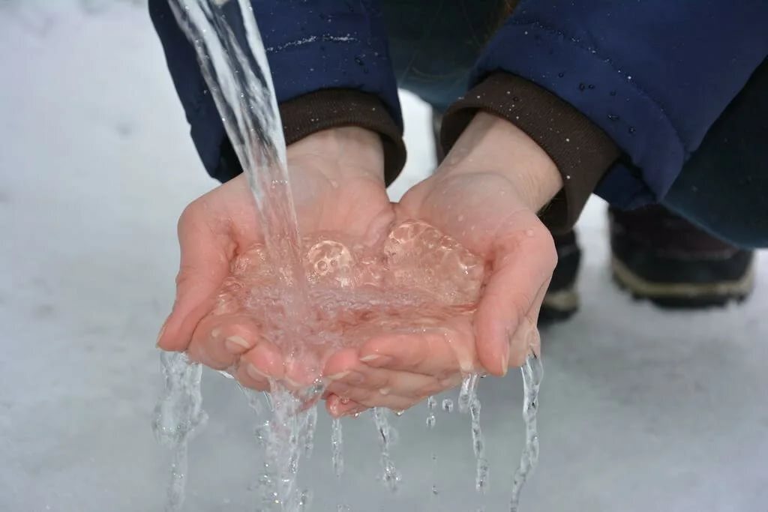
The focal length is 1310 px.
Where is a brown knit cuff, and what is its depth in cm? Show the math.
Position in the image: (547, 132)
Edges: (475, 86), (598, 181)
Span in pixels = sqrt((598 - 475)^2 + (181 - 86)^2) = 155 px
Actual span ≈ 8.6 cm
Distance = focal length * actual span / span in pixels = 1310 * 8.6 / 155 = 72.7 cm
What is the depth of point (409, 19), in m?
0.897
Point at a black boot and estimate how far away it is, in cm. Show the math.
Position in the image: (676, 261)
Edges: (611, 236), (751, 288)
Span in pixels = sqrt((751 - 611)^2 + (288 - 236)^2) = 149 px
Actual span ≈ 11.1 cm
Distance = focal length * actual span / span in pixels = 1310 * 11.1 / 149 = 97.6 cm
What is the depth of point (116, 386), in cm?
88.3
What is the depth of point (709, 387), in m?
0.893
